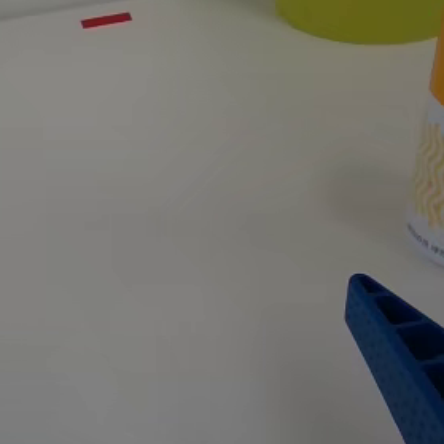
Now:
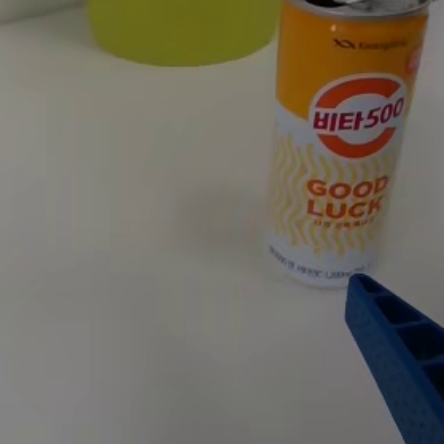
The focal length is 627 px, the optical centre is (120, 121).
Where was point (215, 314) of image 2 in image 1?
[344, 273]
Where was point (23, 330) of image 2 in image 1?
[174, 255]
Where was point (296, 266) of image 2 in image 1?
[430, 246]
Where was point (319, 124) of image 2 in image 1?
out of view
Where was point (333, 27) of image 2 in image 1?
out of view
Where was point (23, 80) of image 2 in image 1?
[203, 42]
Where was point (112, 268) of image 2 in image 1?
[258, 219]
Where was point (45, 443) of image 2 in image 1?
[180, 343]
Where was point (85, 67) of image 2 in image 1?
[263, 36]
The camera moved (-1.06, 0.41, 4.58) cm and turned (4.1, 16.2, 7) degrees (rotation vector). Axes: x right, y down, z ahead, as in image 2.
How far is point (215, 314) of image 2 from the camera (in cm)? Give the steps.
Same point in image 1: (344, 273)
Lens distortion: small
Corrected for the turn = (344, 273) rotated by (-4.1, -16.2, -7) degrees = (179, 294)
Disparity in x = 179 - 215 = -36 px
Pixels from centre = 179 - 120 = 59 px
Depth = (focal length × move right - pixels from centre × move ahead) / disparity = (627 × (-1.06) - 59 × 4.58) / (-36) = (-664.62 - 270.22) / (-36) = -934.84 / (-36) = 26.0 cm
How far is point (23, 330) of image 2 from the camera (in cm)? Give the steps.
Same point in image 1: (174, 255)
Lens distortion: small
Corrected for the turn = (174, 255) rotated by (-4.1, -16.2, -7) degrees = (14, 308)
Disparity in y = 308 - 330 = -22 px
Pixels from centre = 308 - 121 = 187 px
Depth = (focal length × move down - pixels from centre × move ahead) / disparity = (627 × 0.41 - 187 × 4.58) / (-22) = (257.07 - 856.46) / (-22) = -599.39 / (-22) = 27.2 cm
